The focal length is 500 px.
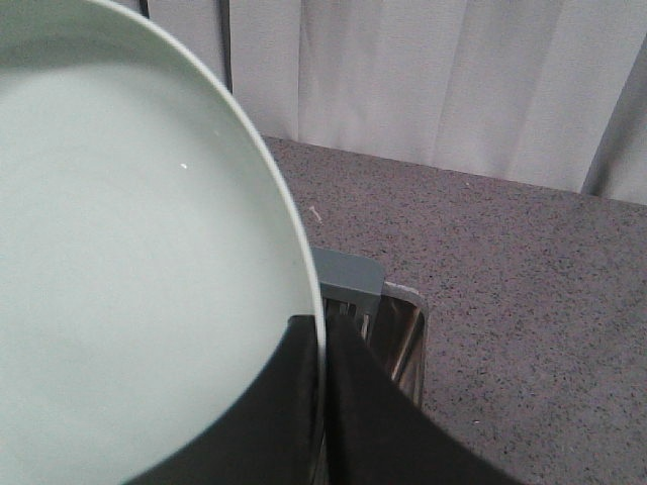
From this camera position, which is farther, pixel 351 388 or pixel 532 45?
pixel 532 45

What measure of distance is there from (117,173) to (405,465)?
4.81 inches

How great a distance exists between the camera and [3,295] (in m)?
0.16

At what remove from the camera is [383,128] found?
506mm

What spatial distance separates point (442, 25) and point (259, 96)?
0.19m

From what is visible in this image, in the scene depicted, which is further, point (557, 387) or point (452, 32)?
point (452, 32)

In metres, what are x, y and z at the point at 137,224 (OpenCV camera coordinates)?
(-0.056, -0.001, 0.150)

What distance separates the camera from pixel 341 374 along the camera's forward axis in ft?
0.29

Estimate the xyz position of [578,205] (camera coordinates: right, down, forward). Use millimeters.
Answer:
(243, -22, 488)

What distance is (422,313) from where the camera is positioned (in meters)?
0.37

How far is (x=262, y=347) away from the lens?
0.14 metres

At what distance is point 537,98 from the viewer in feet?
1.49

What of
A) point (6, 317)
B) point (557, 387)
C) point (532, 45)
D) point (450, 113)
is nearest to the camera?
point (6, 317)

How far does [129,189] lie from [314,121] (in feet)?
1.28

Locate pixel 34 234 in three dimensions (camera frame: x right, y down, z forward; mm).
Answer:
(-91, 2, 158)

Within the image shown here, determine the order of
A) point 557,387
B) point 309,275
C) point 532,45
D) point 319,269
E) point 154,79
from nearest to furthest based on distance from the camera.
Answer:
1. point 309,275
2. point 154,79
3. point 557,387
4. point 319,269
5. point 532,45

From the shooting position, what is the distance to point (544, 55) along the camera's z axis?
42.9 centimetres

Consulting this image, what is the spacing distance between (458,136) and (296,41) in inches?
7.14

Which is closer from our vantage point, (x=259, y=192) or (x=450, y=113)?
(x=259, y=192)

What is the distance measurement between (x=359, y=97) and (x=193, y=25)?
171mm

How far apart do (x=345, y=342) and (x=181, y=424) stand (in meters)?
0.07

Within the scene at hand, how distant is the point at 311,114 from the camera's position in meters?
0.52

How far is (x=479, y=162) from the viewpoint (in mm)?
510
